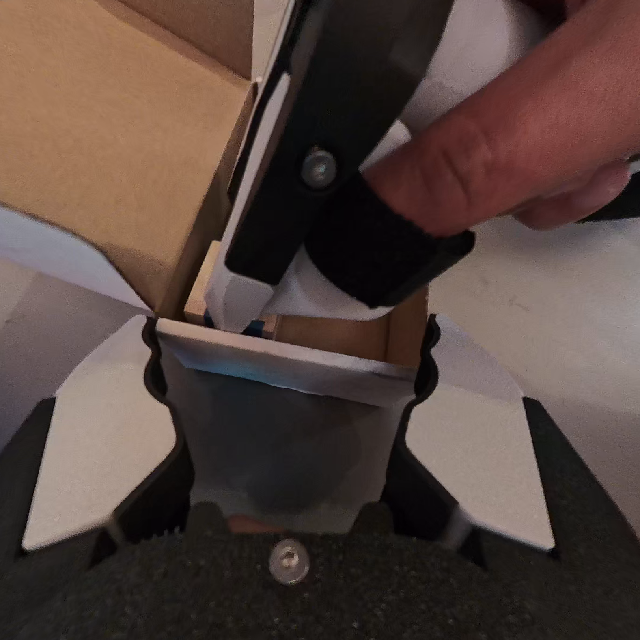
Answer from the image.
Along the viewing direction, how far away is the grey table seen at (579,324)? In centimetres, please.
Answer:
21.5
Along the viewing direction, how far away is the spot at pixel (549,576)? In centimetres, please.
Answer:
5.2
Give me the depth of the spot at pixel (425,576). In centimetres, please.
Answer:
4.7
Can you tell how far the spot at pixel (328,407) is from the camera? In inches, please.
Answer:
6.5
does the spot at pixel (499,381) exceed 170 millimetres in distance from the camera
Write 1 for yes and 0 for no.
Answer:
0
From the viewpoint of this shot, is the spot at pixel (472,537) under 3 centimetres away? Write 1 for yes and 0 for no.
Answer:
0
